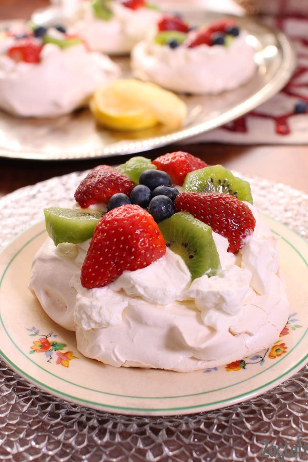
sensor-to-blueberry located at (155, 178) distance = 0.356 m
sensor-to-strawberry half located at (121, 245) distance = 0.324 m
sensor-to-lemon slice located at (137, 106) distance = 0.552 m
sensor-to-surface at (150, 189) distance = 0.356 m
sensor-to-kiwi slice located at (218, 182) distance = 0.367 m
